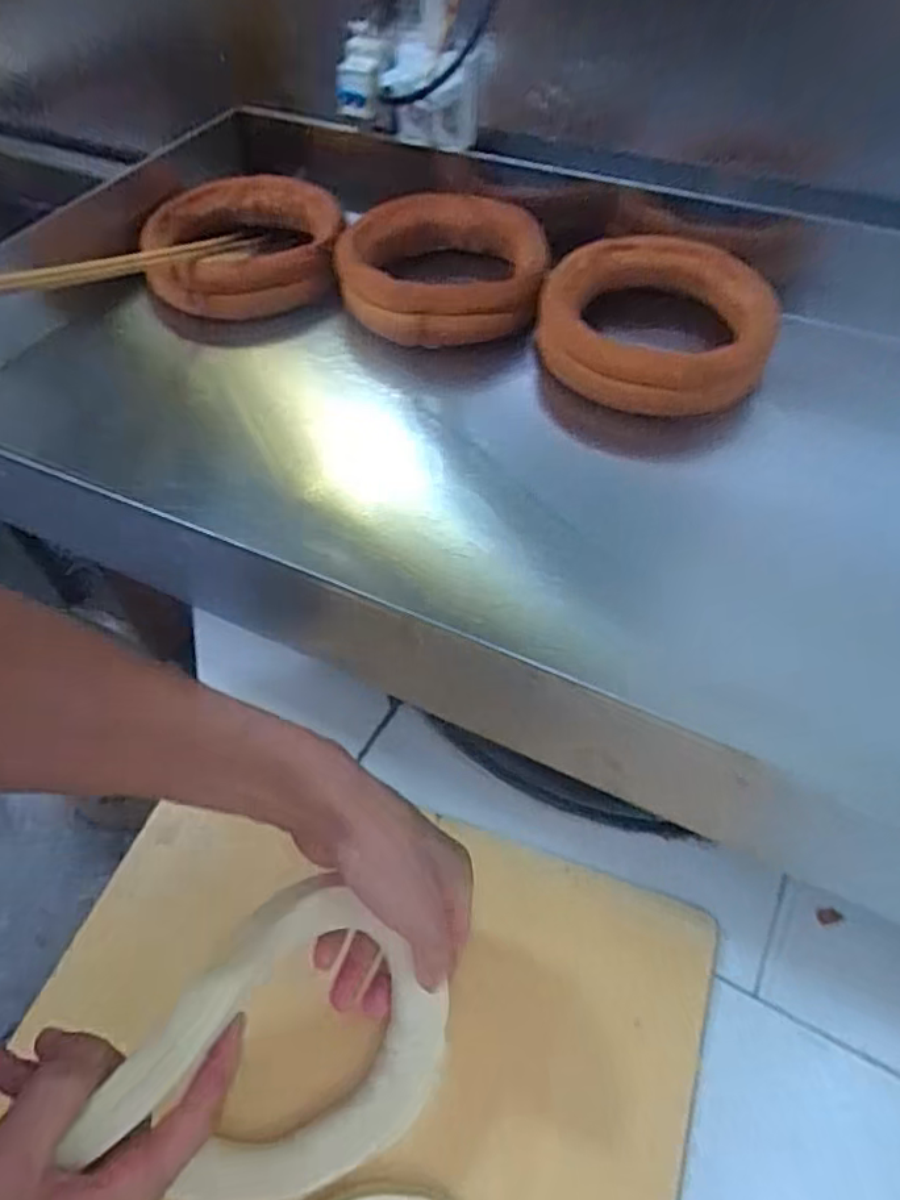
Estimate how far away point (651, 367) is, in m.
0.697
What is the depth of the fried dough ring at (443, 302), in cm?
82.0
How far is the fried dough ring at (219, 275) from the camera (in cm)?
85.7
